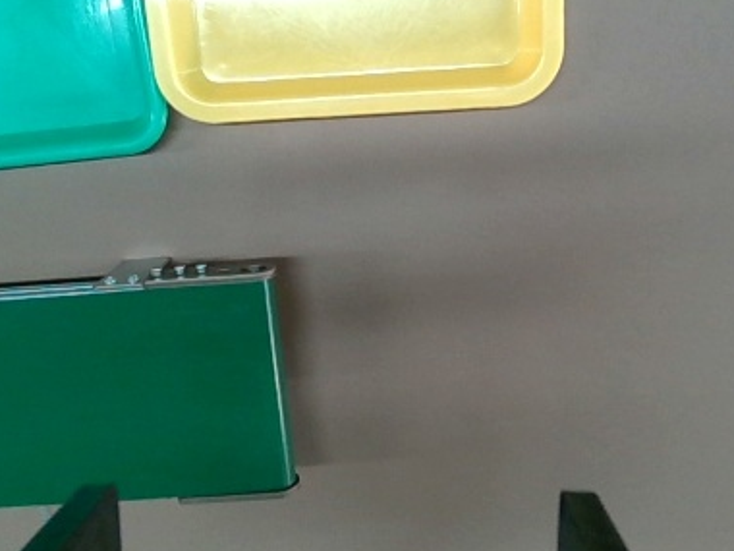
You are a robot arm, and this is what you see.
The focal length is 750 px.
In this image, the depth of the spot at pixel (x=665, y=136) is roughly 50.8 cm.
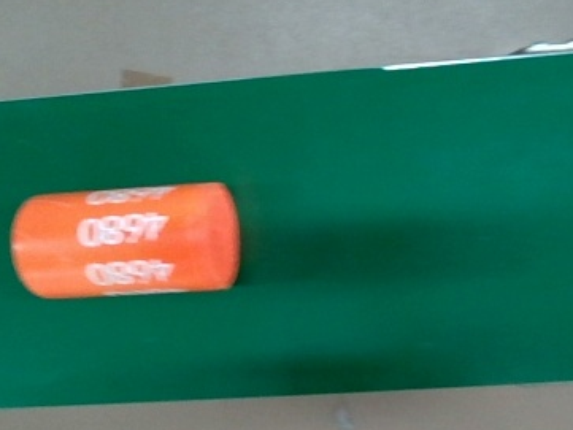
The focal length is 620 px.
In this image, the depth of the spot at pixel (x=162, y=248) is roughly 25.3 cm.
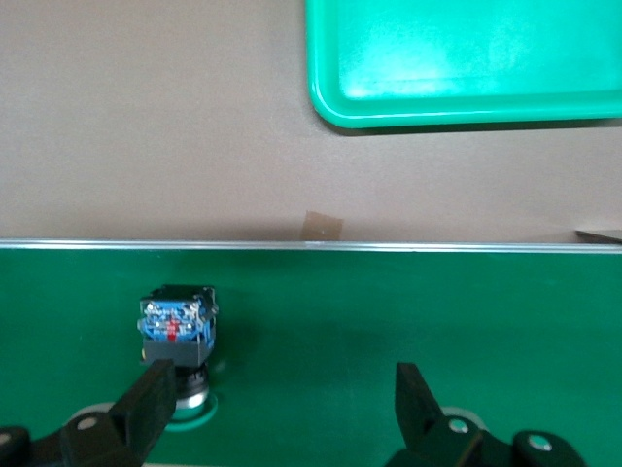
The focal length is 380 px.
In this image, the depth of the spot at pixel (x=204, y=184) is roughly 29.0 cm.
